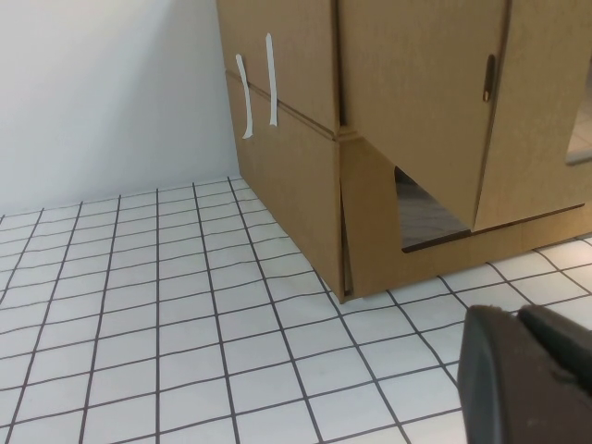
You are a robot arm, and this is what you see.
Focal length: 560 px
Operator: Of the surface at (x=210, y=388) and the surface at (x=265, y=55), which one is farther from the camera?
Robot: the surface at (x=265, y=55)
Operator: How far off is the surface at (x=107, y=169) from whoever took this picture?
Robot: approx. 70.2 centimeters
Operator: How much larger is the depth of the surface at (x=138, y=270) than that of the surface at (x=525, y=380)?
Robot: approx. 46.1 centimeters
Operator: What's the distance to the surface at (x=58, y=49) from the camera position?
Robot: approx. 62.2 centimeters
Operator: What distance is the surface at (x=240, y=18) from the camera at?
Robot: approx. 55.4 centimeters
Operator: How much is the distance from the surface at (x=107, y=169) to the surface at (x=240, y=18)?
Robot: approx. 26.6 centimeters
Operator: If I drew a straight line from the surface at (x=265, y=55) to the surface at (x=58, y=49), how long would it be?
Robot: approx. 26.3 centimeters
